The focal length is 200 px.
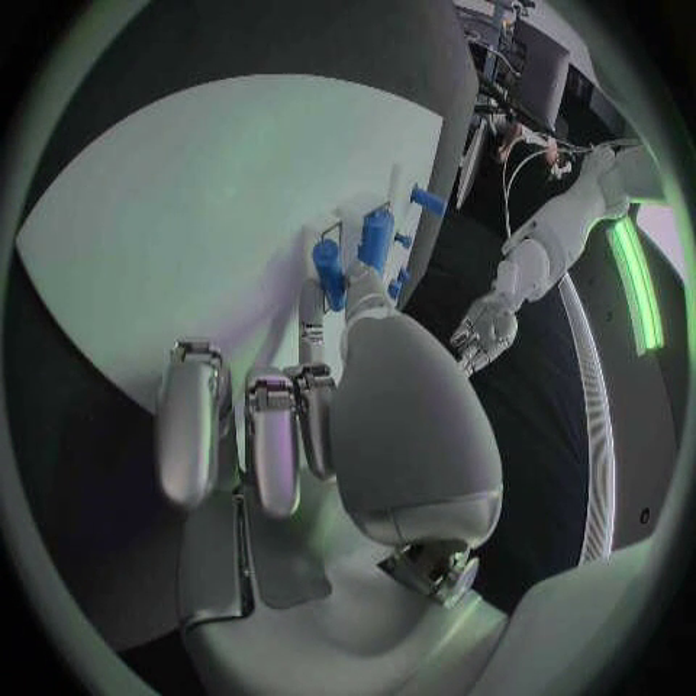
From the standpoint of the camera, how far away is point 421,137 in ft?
0.52

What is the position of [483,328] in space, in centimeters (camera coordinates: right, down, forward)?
(27.7, -3.0, 32.6)

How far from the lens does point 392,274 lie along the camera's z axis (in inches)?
11.14

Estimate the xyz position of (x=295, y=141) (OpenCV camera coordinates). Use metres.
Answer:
(-0.022, -0.077, 0.070)

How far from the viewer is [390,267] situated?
25.6 centimetres

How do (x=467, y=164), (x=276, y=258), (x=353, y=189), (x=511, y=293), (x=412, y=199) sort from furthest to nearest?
1. (x=467, y=164)
2. (x=511, y=293)
3. (x=412, y=199)
4. (x=353, y=189)
5. (x=276, y=258)

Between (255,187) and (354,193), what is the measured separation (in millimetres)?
78

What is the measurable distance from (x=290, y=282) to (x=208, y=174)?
70 millimetres

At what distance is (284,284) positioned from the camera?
11.2 cm

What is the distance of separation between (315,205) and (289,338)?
7.7cm

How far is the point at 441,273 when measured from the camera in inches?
53.09

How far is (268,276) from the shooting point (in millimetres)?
98

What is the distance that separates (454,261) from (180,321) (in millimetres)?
1787

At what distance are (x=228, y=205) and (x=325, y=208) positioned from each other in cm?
6.1

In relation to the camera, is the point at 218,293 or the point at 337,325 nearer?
the point at 218,293

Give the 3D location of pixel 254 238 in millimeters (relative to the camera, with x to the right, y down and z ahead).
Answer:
(-41, -41, 80)

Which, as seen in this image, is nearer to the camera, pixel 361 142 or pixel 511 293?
pixel 361 142

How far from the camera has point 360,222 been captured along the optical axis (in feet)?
0.38

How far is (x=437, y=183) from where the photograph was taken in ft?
0.99

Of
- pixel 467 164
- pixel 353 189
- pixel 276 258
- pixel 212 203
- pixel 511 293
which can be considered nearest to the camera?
pixel 212 203

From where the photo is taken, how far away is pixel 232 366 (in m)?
0.10

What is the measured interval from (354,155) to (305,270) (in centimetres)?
7.0

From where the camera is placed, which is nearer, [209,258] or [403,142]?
[209,258]
